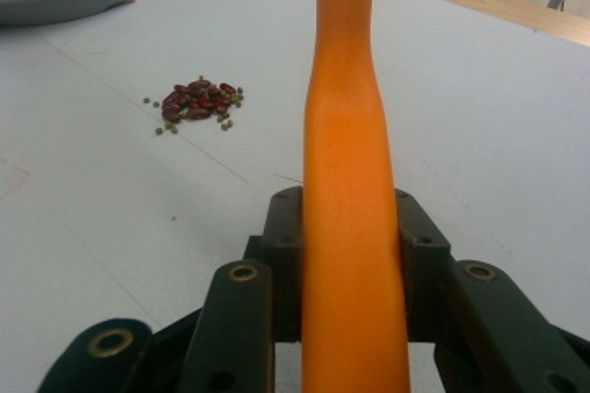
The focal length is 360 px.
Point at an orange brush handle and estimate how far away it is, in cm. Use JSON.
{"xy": [354, 331], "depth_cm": 7.3}
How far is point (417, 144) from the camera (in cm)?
24.8
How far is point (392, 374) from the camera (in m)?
0.069
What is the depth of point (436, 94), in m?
0.279
